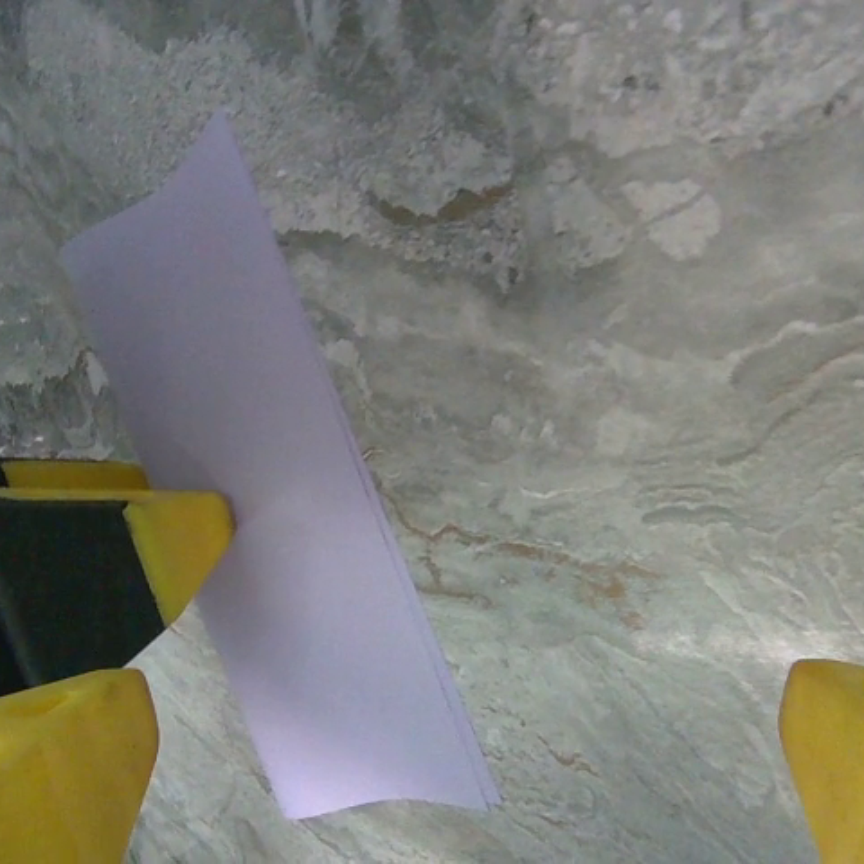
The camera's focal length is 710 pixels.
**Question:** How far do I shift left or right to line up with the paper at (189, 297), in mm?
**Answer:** 86 mm to the left

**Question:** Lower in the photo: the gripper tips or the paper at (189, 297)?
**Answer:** the gripper tips

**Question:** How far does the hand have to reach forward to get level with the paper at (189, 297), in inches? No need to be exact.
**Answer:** approximately 6 in

